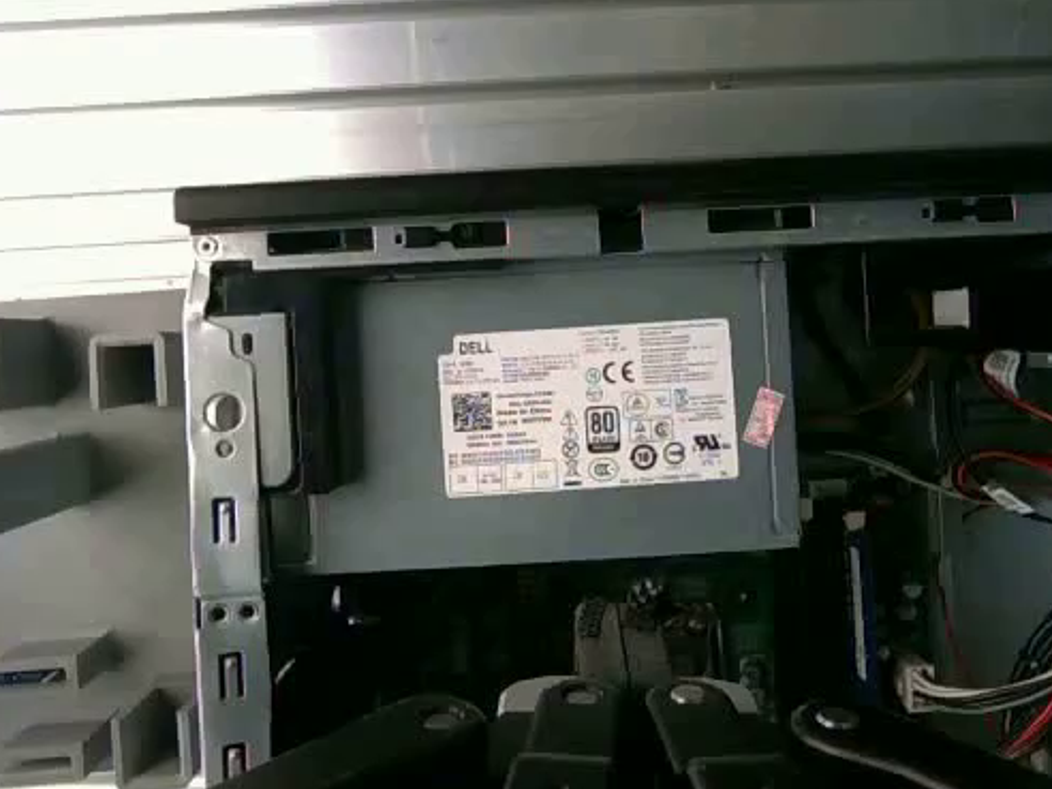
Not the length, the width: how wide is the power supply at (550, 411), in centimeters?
approximately 11 cm

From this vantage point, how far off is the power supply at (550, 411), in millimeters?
approximately 223 mm

